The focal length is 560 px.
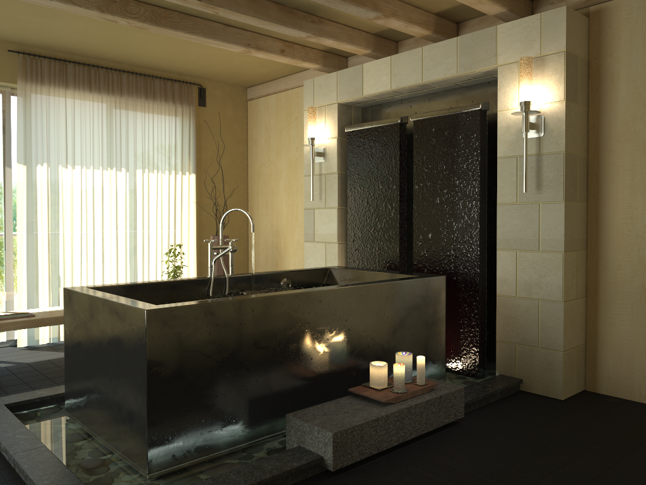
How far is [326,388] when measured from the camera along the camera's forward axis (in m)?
3.06

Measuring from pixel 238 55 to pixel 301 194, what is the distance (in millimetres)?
1504

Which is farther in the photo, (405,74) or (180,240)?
(180,240)

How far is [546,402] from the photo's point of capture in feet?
11.3

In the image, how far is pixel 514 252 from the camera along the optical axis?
3.69 meters

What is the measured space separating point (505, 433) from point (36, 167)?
4.35m

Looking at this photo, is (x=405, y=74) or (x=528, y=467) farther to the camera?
(x=405, y=74)

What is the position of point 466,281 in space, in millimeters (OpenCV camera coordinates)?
(1024, 337, 3990)

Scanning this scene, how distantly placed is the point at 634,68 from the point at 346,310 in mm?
2308

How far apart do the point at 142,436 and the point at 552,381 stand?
2.48 metres

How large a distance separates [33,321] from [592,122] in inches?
163

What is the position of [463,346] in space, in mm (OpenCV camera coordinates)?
(1009, 807, 4021)

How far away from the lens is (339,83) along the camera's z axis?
4895 millimetres

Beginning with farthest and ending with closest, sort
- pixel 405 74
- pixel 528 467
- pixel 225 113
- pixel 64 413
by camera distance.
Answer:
pixel 225 113 > pixel 405 74 > pixel 64 413 > pixel 528 467

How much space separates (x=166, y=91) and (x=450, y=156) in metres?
3.20

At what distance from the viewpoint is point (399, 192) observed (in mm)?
4435

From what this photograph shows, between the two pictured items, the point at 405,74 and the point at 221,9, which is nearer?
the point at 221,9

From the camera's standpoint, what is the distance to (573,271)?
3.54 meters

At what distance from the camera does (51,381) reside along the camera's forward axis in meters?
3.92

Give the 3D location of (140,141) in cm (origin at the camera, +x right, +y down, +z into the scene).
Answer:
(-183, -92, 562)

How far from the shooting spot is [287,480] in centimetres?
237

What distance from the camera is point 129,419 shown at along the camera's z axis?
251 cm

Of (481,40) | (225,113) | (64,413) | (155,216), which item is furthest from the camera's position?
(225,113)
